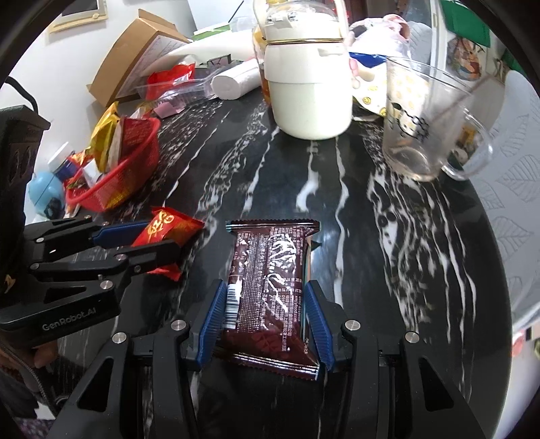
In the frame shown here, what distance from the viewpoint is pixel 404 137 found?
0.14 meters

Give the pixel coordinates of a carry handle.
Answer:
(342, 18)

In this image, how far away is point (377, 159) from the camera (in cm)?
19.1

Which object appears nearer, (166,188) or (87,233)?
(87,233)

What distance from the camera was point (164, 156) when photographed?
0.906ft

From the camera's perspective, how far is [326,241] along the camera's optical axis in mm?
150

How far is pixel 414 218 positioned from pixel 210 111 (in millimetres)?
378

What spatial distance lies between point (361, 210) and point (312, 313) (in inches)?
4.02

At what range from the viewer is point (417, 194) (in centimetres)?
15.7

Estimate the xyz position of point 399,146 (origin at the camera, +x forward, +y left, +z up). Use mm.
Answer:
(152, -124, 78)

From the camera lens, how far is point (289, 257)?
0.12m

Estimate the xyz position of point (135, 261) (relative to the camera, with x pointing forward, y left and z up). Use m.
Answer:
(0.110, 0.081, -0.019)

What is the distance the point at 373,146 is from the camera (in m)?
0.20

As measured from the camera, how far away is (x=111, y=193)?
0.639 ft

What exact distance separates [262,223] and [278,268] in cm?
3.6

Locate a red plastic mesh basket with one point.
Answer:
[135, 176]

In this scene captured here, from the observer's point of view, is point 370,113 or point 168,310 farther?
point 370,113

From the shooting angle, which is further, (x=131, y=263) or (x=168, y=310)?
(x=168, y=310)

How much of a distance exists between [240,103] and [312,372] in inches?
16.03
